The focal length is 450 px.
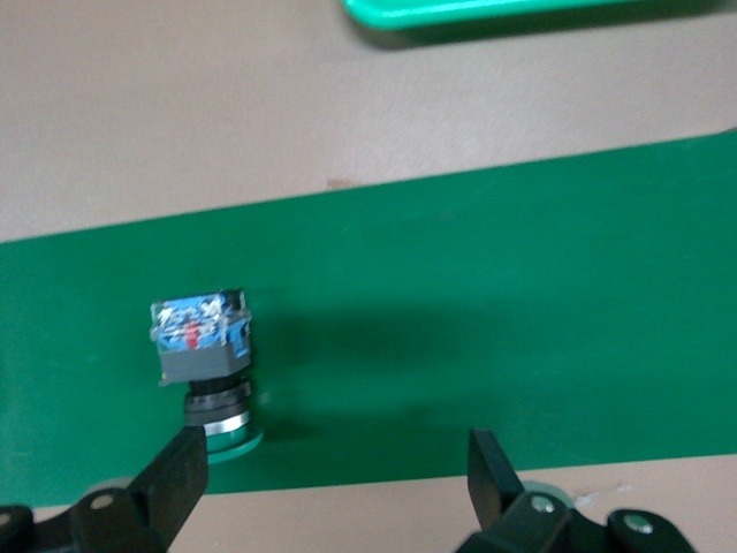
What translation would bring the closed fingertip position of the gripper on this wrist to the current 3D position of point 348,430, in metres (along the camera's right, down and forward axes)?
(-0.001, 0.017, 0.061)

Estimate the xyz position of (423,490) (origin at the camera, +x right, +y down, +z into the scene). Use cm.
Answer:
(3.5, 14.3, 30.0)

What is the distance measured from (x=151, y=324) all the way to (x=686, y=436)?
269mm

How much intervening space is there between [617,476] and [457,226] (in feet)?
0.685

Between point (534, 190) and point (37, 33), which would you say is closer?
point (534, 190)

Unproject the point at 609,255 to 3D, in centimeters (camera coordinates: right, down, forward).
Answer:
(11.0, -1.1, 20.4)

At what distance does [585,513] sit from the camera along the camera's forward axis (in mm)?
291

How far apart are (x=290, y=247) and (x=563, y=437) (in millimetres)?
162

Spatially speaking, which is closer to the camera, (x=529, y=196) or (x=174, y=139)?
(x=529, y=196)

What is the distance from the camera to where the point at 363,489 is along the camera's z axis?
0.304 meters

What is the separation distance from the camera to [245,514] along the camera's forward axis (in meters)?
0.314

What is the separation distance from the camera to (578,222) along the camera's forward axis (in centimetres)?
20.4

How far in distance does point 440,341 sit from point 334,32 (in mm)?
200

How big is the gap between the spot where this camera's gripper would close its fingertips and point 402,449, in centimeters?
7.0

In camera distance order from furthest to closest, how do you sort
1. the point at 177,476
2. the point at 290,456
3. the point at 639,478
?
1. the point at 639,478
2. the point at 290,456
3. the point at 177,476

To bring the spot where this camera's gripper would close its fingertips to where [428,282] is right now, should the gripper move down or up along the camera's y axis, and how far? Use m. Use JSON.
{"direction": "up", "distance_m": 0.058}

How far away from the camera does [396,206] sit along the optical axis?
21.1cm

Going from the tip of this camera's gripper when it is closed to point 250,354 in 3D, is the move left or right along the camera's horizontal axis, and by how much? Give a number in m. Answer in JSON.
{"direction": "left", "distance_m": 0.046}

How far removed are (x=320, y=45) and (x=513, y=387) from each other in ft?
0.753

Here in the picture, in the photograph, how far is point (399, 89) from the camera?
0.274 metres

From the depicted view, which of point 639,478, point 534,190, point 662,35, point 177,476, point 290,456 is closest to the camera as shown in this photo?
point 177,476

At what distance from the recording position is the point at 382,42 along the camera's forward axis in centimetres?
27.2

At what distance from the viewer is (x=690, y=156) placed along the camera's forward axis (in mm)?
196

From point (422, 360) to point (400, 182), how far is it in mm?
86

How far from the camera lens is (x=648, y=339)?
0.677ft

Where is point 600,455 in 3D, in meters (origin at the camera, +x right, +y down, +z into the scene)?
(0.111, 0.086, 0.214)

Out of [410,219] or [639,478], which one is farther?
[639,478]
